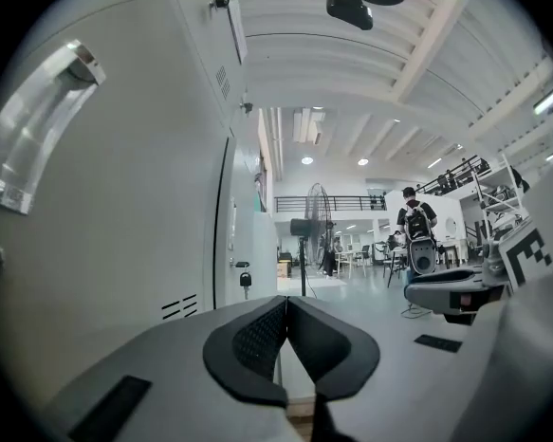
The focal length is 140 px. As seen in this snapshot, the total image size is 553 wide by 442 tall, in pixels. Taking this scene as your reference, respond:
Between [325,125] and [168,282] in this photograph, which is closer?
[168,282]

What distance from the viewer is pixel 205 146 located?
21.2cm

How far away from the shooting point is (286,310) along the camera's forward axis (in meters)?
0.097

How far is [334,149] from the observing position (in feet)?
16.910

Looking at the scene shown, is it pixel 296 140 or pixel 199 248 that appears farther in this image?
pixel 296 140

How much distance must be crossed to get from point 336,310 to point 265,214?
1.760 feet

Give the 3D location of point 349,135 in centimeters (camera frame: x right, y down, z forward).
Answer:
(263.4, -318.8, 442.0)

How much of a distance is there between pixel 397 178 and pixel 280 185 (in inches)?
204.47

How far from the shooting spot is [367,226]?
490.6cm

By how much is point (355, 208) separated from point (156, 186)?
248.12 inches

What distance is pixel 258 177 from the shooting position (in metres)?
0.666

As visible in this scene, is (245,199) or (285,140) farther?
(285,140)

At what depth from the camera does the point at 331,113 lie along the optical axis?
3.850 meters

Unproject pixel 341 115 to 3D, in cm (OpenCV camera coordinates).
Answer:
(207.1, -352.5, 383.0)

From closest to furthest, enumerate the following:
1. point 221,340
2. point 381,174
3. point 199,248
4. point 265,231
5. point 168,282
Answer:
1. point 221,340
2. point 168,282
3. point 199,248
4. point 265,231
5. point 381,174

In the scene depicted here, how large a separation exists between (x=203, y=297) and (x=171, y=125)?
239mm

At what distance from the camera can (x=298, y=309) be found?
8.6 cm

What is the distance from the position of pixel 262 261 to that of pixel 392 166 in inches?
277.28

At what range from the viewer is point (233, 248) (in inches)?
11.69

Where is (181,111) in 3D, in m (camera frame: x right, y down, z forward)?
(-0.124, -0.141, 0.141)

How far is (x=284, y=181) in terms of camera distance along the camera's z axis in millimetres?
6228

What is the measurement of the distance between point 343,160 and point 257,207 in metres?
6.197

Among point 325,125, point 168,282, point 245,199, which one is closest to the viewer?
point 168,282
